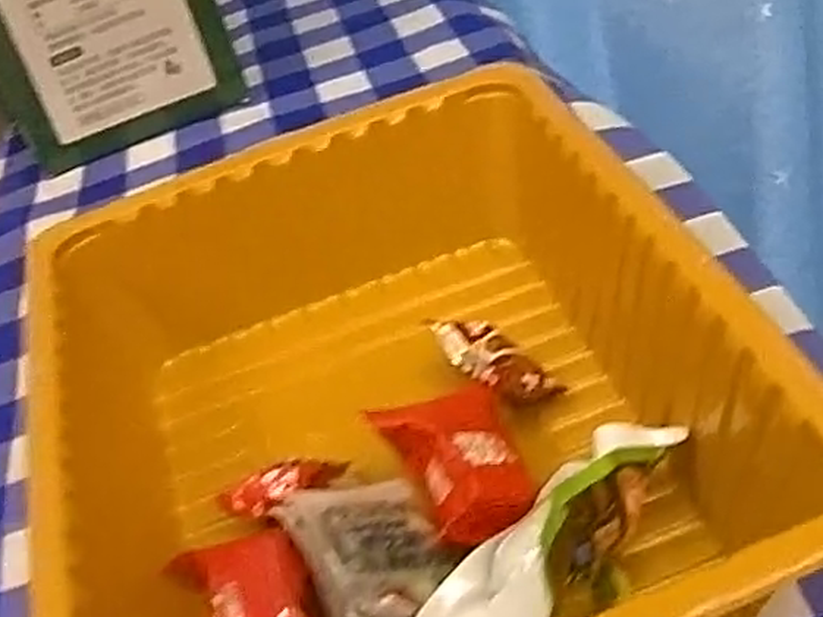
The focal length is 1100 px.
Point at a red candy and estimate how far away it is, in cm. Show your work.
Location: (449, 440)
Endpoints: (415, 484), (503, 428)
Apparent size = sqrt((503 - 415)**2 + (484 - 428)**2) = 104 px
Physical size ~ 3.2 cm
Distance = focal length * physical size / apparent size = 1100 * 3.2 / 104 = 33.8 cm
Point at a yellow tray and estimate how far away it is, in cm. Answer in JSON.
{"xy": [222, 321], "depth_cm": 44.9}
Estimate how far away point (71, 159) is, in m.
0.601
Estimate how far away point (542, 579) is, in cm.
27.3
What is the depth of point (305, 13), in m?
0.684
